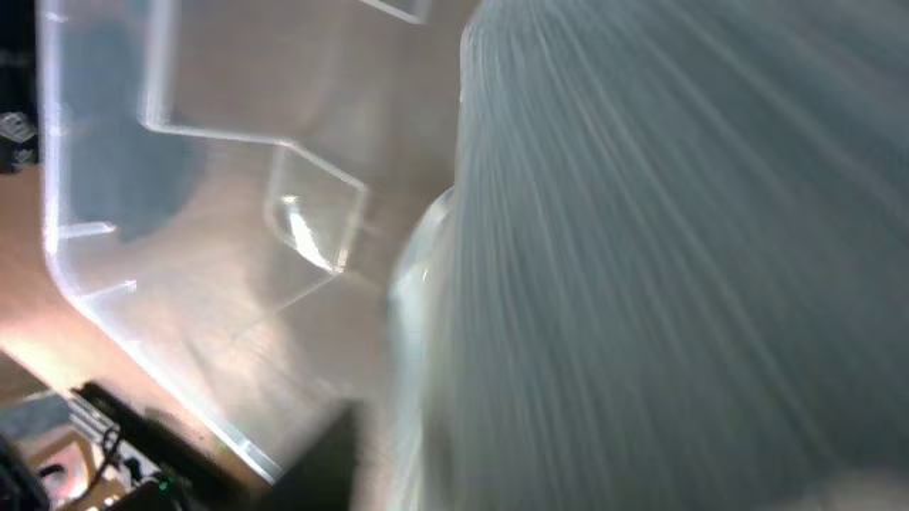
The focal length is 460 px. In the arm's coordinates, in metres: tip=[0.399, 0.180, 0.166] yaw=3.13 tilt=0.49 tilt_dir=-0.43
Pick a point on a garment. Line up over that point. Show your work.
Garment: at (682, 256)
Going straight down, the gripper lands at: (587, 259)
Error right in the image ≈ 0.042 m
Error up in the image ≈ 0.004 m
Image right, in the arm's axes = (cos(yaw), sin(yaw)) = (cos(3.13), sin(3.13)) = (-1.000, 0.012)
Image up, in the arm's axes = (-sin(yaw), cos(yaw)) = (-0.012, -1.000)
Move = error right · image right + error up · image up = 0.042 · (-1.000, 0.012) + 0.004 · (-0.012, -1.000) = (-0.042, -0.003) m
Goal = tip + move = (0.399, 0.180) + (-0.042, -0.003) = (0.357, 0.177) m
Distance to move = √((-0.042)² + (-0.003)²) = 0.042 m
Lined up before the move (within 0.02 m)? 0.042 ≥ 0.02, so no
